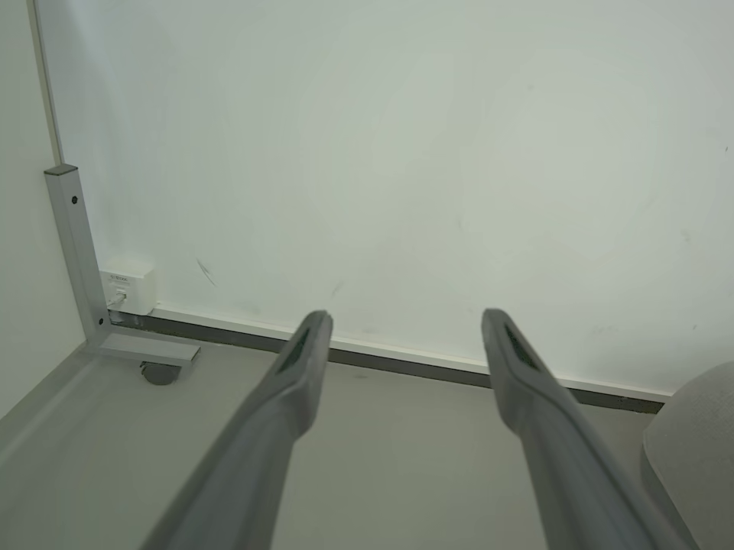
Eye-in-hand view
1. Estimate the real-world distance between the spot at 590,182 and the spot at 564,169. [centimetres]
5.3
2. What's the depth of the spot at 412,386 in this frame in centimetres?
81.2
3. what depth is the spot at 441,495 at
[centimetres]
59.7
4. The spot at 121,199 vs the spot at 590,182: how much deeper into the scene is the first in centimetres?
10.2
5. need distance the spot at 339,22 to the spot at 441,495
[centimetres]
75.8
